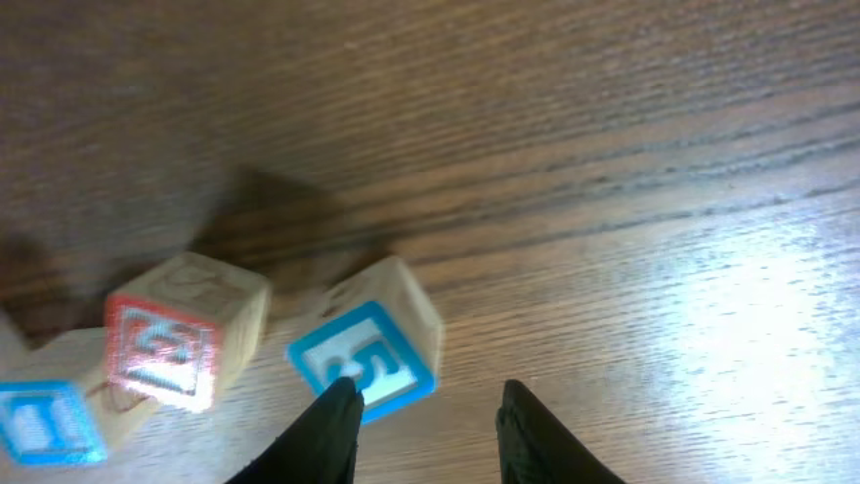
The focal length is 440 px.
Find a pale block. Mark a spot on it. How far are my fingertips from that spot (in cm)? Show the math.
Where the fingertips would meet: at (425, 400), depth ≈ 9.5 cm
Pale block: at (186, 313), depth ≈ 11.0 cm
Ahead = object depth - fingertip depth = 11.0 - 9.5 = 1.5 cm
Right of the fingertips ≈ -6.1 cm
Down from the fingertips ≈ -1.6 cm
Straight-line distance = √(ahead² + right² + down²) = √(1.5² + (-6.1)² + (-1.6)²) = 6.5 cm
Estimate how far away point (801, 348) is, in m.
0.130
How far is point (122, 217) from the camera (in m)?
0.137
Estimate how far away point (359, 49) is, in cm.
11.6
